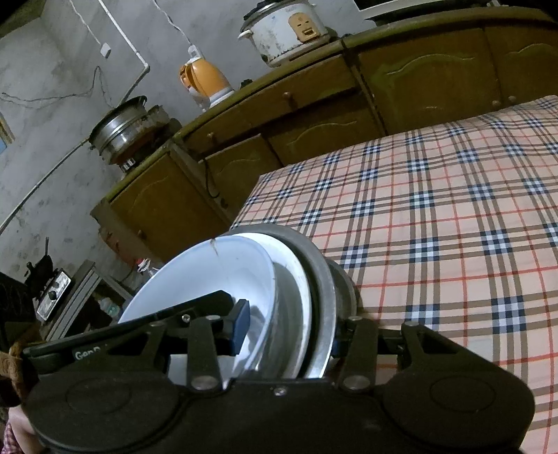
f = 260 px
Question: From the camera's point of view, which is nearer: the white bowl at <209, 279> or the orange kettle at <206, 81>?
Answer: the white bowl

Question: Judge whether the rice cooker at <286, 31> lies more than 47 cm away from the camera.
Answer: yes

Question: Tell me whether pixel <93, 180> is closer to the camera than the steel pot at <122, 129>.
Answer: no

